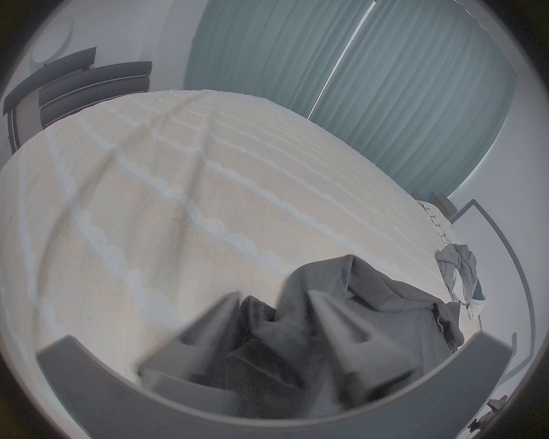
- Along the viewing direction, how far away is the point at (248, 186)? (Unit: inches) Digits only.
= 7.0
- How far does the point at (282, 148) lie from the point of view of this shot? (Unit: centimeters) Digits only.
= 30.7
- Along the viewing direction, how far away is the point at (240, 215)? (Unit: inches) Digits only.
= 5.7
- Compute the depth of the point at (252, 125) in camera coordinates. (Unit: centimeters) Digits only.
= 34.3
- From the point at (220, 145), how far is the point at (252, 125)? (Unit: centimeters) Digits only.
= 17.8
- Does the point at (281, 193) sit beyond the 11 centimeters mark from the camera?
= Yes.
